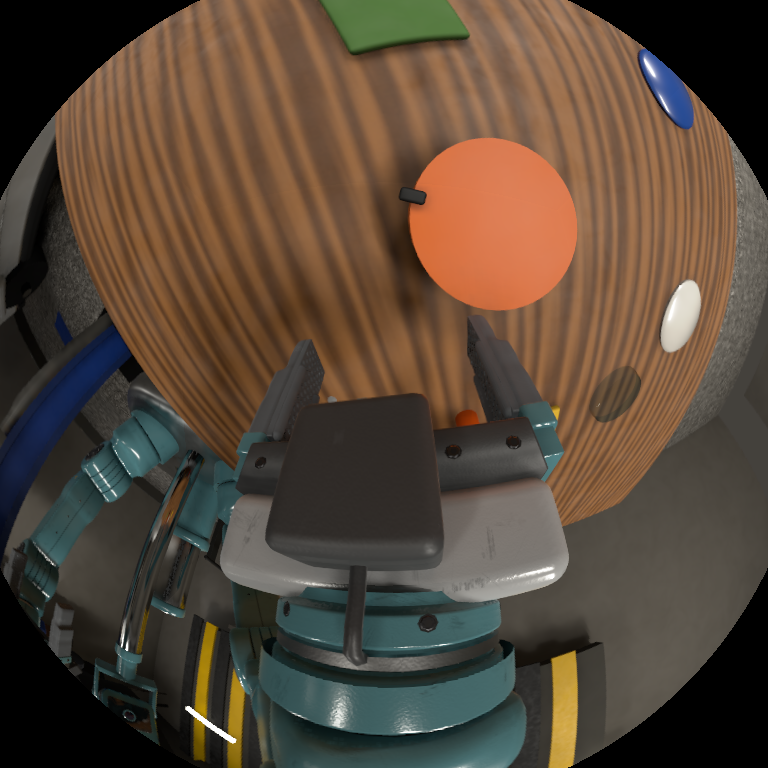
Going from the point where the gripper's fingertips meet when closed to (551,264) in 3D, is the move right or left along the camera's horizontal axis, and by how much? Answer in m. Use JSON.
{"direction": "right", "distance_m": 0.101}

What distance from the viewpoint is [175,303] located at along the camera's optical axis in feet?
0.64

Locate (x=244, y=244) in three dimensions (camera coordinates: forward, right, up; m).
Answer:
(0.167, -0.114, 0.114)

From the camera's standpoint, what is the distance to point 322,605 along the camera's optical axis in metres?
0.04

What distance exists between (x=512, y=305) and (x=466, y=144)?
0.10 metres

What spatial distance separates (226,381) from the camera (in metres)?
0.26

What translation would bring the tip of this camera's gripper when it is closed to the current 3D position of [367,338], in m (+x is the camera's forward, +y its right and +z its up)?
(0.066, -0.019, 0.016)

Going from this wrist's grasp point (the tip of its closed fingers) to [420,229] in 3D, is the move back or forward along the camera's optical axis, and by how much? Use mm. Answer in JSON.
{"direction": "back", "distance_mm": 35}

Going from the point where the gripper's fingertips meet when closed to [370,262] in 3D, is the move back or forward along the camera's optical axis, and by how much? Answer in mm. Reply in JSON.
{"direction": "forward", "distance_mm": 24}

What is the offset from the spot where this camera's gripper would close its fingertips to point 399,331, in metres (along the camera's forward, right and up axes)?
(0.061, 0.009, 0.021)

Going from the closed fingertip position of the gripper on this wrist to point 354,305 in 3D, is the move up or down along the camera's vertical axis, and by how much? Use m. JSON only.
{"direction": "up", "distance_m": 0.040}

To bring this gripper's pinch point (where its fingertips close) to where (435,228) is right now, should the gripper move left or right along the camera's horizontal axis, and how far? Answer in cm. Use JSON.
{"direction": "right", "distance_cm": 2.4}

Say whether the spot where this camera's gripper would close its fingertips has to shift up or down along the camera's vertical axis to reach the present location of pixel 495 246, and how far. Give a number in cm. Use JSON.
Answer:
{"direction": "up", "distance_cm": 5.5}

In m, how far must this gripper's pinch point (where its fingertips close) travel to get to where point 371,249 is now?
0.08

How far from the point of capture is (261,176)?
0.13 m

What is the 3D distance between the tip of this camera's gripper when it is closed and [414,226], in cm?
7.2

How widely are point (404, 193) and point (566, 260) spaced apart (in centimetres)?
10.9

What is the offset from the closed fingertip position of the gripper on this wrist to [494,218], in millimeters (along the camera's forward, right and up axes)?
(-43, 57, 68)

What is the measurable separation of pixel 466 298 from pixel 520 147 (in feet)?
0.34

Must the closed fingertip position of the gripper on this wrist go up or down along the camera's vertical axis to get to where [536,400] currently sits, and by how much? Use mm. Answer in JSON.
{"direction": "down", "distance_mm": 30}
